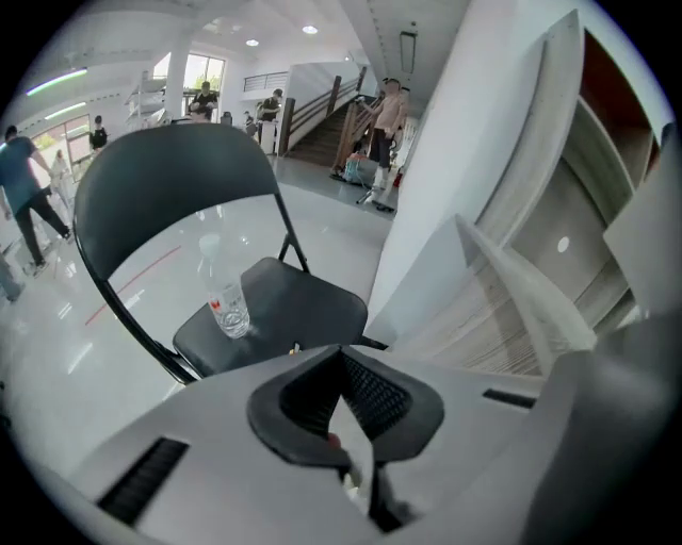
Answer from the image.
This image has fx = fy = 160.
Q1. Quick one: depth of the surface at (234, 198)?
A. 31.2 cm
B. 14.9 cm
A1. A.

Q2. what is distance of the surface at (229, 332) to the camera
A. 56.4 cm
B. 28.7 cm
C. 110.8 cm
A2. B.

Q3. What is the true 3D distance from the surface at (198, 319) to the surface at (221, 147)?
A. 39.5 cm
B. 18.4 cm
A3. A.

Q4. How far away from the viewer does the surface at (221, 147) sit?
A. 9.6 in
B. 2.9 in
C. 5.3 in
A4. A.

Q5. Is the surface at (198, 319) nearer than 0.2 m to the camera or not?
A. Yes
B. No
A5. B.

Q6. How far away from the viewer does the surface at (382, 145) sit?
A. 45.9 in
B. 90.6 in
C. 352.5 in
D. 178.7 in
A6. B.

